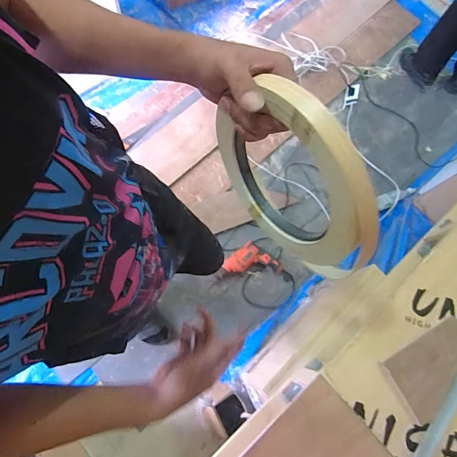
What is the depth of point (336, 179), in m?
0.359
